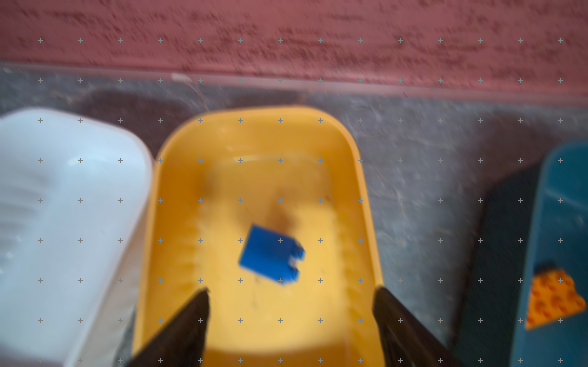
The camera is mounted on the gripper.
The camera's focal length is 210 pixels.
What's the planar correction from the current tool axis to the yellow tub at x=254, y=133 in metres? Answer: Adjust 0.033 m to the left and 0.038 m up.
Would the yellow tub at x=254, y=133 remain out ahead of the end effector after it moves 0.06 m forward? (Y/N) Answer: Y
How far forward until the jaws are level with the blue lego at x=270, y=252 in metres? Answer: The blue lego at x=270, y=252: 0.068 m.
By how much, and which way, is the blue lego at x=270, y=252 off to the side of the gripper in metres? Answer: Around 0.016 m to the left.
